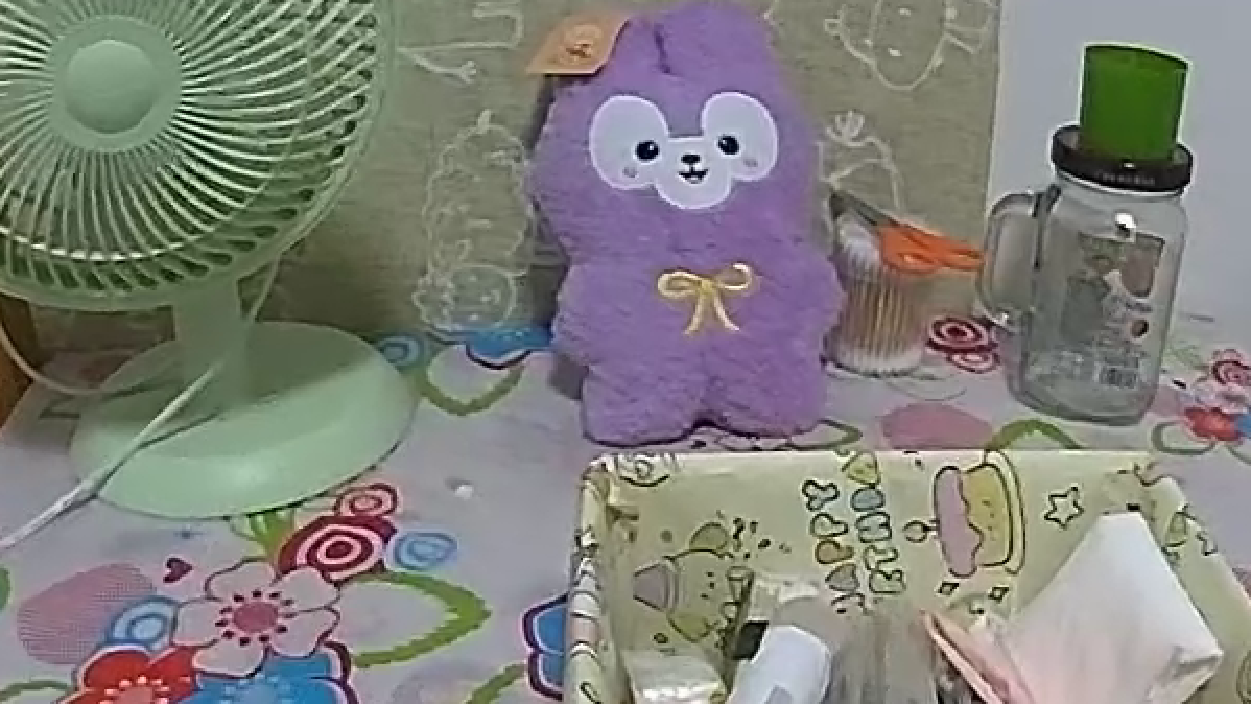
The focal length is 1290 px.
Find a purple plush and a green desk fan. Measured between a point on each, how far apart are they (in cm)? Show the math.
Purple plush: pixel (675, 168), depth ≈ 58.8 cm
Green desk fan: pixel (117, 17), depth ≈ 39.8 cm
Gap in the image plane ≈ 19.5 cm
Depth gap = 58.8 − 39.8 = 19.0 cm
Total distance = √(gap in the image plane² + depth gap²) = √(19.5² + 19.0²) = 27.2 cm
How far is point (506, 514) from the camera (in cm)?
55.5
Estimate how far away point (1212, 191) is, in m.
0.724
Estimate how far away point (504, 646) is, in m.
0.478
